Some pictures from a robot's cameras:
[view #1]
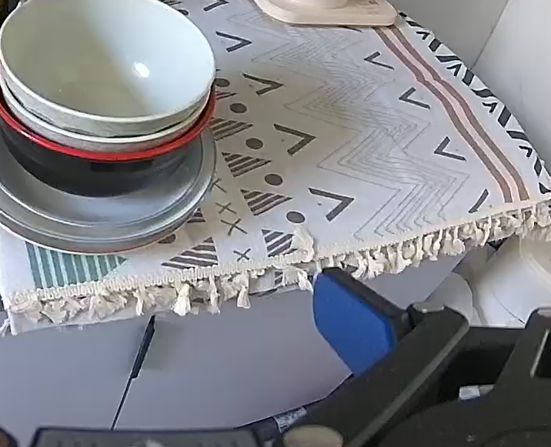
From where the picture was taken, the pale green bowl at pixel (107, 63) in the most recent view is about 17 in away.
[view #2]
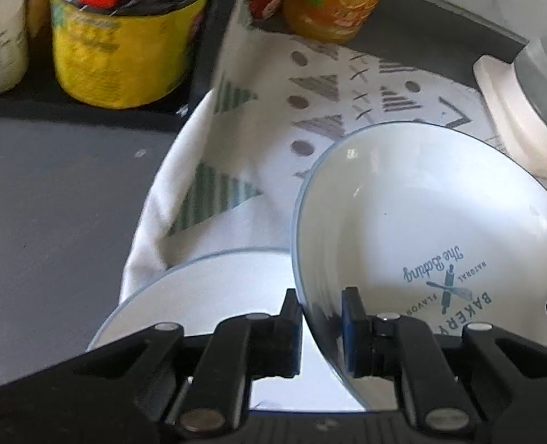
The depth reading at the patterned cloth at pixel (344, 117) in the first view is 25 in.
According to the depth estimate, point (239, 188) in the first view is 20 in from the camera.
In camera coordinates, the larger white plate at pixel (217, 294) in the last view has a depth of 9 in.
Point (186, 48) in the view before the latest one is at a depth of 16 in.
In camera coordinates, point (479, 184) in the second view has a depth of 8 in.
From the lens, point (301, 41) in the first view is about 28 in away.
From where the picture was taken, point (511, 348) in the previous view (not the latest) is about 4 in away.
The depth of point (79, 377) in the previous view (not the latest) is 22 in.
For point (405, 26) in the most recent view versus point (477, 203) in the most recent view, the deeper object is point (405, 26) in the most recent view.
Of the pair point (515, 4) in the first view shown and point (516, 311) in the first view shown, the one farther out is point (515, 4) in the first view shown.
